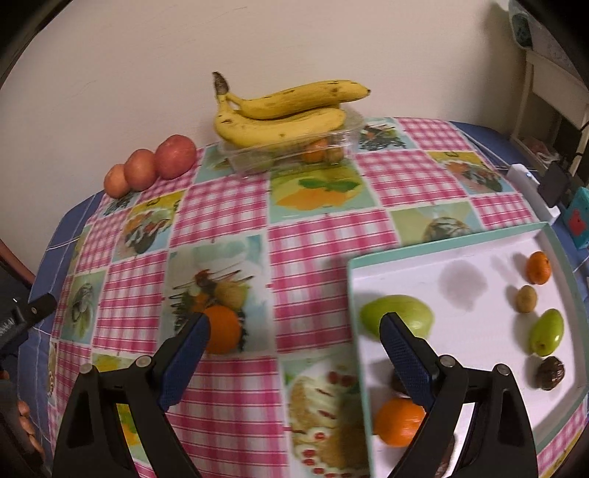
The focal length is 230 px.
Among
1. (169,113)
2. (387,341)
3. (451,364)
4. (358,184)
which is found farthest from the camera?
(169,113)

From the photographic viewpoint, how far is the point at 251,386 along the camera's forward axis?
0.155 metres

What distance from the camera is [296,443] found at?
124 millimetres

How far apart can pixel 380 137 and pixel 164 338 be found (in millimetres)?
409

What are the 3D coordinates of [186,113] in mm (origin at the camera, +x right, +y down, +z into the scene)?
(-204, -265, 336)

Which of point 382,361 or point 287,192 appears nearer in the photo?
point 382,361

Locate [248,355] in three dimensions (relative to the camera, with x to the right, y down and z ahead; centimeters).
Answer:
(-3.7, 8.4, 17.0)

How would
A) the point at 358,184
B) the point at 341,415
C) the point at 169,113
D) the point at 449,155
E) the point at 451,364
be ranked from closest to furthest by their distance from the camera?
the point at 451,364 → the point at 341,415 → the point at 358,184 → the point at 449,155 → the point at 169,113

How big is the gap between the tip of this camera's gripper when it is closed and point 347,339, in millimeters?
64

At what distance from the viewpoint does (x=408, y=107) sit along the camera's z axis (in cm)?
33.9

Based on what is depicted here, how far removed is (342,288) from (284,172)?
17.7cm

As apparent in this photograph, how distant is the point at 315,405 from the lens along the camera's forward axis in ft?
0.459

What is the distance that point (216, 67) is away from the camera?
274mm

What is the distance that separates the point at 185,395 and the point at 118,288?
17.3cm

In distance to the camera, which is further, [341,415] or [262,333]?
[262,333]

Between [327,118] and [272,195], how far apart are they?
12.1 cm

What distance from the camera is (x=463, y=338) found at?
0.140 m

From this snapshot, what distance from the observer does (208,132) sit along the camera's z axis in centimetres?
37.4

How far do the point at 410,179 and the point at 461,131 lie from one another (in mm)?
253

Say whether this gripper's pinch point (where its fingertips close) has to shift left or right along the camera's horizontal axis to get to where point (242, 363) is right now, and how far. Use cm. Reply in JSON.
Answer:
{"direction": "left", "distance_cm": 4.3}

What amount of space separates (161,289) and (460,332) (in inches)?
11.71

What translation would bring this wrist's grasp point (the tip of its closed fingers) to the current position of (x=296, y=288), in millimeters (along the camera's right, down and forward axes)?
(1, -5, 68)

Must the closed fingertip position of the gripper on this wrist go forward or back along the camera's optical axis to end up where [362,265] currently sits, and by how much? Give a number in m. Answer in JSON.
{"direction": "forward", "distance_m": 0.045}

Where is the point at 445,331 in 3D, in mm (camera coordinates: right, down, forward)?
(125, 66, 147)

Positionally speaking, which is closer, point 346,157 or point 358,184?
point 358,184

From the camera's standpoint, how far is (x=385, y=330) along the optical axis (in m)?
0.099

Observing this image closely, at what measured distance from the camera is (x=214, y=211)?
263 mm
